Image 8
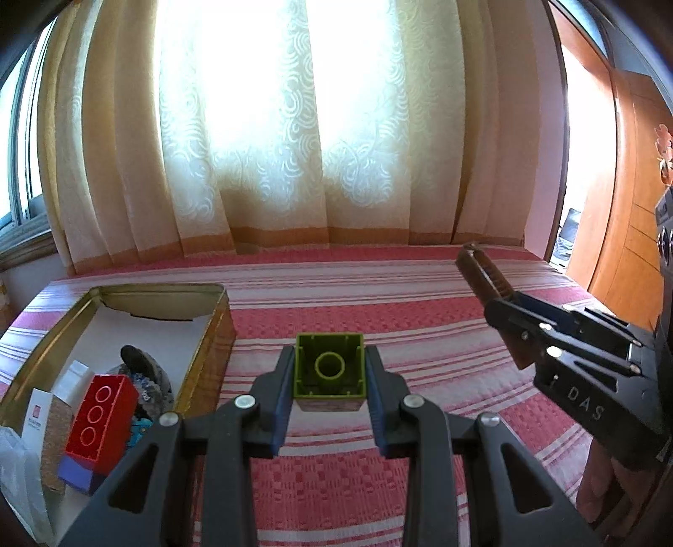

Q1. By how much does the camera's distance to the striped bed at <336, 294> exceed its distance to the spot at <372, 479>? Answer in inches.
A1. Approximately 7.4 inches.

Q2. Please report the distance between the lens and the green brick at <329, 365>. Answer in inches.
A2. 4.4 inches or so.

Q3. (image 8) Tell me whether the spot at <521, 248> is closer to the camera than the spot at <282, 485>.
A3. no

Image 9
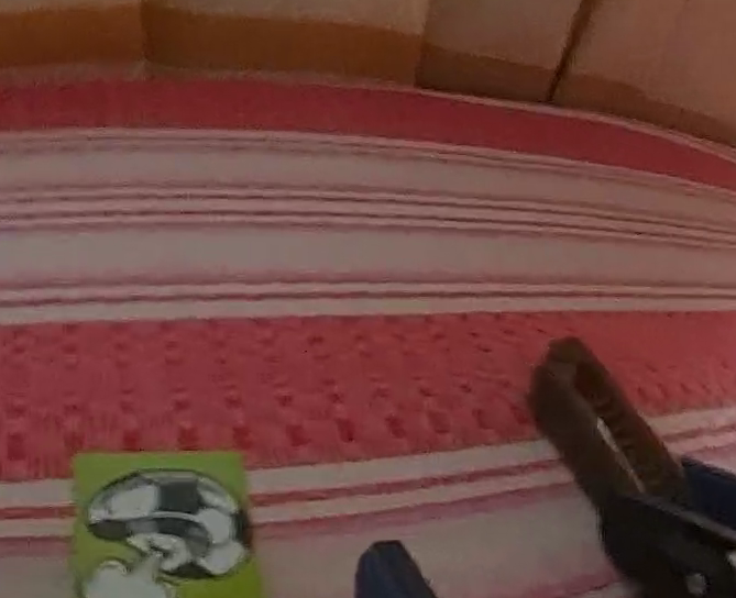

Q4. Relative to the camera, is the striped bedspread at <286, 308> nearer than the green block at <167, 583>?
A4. no

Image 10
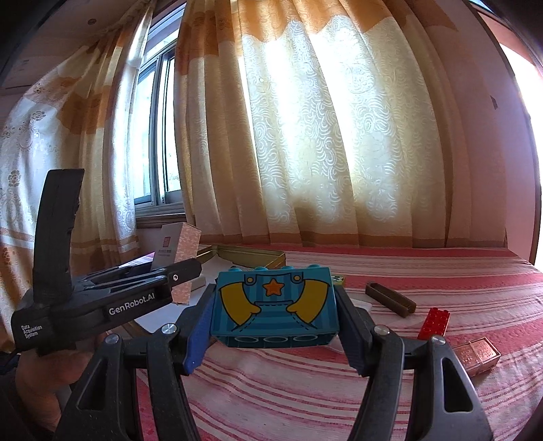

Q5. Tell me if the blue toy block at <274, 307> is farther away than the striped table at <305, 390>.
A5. no

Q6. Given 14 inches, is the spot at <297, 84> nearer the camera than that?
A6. no

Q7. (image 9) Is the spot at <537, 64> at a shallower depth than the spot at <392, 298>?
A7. no

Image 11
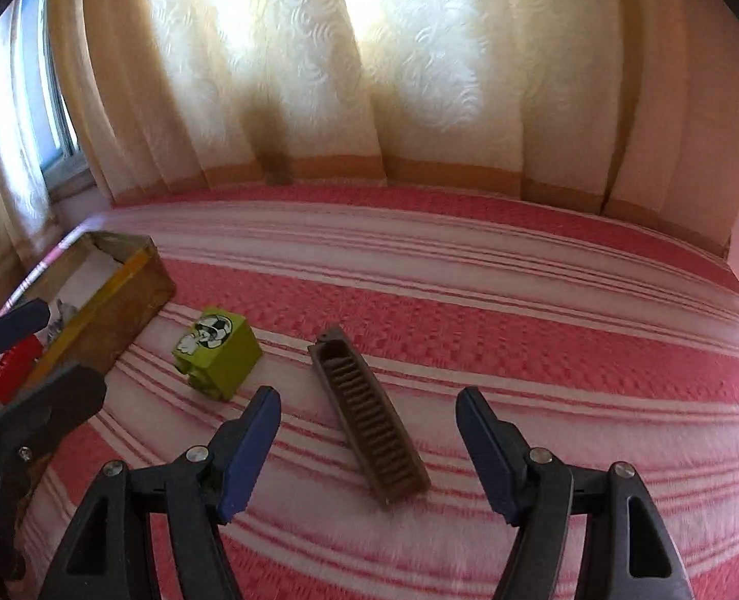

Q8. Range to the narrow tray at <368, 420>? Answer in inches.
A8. It's about 4.7 inches away.

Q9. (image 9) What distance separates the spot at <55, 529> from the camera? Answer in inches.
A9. 4.9 inches.

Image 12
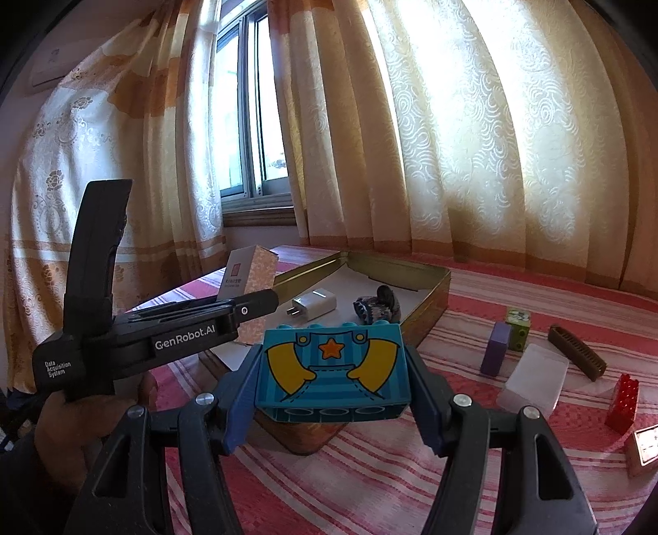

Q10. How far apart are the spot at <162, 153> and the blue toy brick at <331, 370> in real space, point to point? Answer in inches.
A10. The distance is about 49.0 inches.

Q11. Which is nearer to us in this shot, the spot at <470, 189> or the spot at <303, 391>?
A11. It's the spot at <303, 391>.

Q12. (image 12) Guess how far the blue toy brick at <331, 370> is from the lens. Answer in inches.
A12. 3.8 inches.

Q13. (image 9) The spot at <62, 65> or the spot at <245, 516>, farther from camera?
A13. The spot at <62, 65> is further.

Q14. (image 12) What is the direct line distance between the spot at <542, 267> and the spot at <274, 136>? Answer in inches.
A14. About 38.1 inches apart.

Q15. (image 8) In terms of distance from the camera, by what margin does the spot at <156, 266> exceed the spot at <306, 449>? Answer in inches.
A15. Roughly 8.9 inches farther from the camera.

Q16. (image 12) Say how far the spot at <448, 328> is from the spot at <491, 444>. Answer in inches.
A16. Around 9.3 inches, point to point.

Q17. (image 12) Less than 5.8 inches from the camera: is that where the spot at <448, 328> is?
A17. no

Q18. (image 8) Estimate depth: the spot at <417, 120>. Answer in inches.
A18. The camera is 14.1 inches from the spot at <417, 120>.

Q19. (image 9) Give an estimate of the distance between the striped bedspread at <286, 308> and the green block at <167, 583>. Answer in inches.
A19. About 4.5 inches apart.

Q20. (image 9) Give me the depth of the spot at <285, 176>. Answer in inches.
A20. 10.2 inches, roughly.

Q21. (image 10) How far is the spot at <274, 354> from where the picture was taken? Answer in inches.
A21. About 7.8 inches from the camera.

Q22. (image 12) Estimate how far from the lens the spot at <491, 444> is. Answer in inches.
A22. Close to 2.3 inches.

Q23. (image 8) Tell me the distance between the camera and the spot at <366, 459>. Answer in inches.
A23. Looks like 5.5 inches.

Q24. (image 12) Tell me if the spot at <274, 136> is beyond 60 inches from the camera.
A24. no

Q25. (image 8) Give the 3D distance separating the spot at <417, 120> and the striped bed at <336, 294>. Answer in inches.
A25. Somewhere around 13.1 inches.

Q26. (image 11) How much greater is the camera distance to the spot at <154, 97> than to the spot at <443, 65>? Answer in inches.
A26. I'd say 2.2 inches.

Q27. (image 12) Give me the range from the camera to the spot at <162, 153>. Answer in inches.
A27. Close to 33.2 inches.

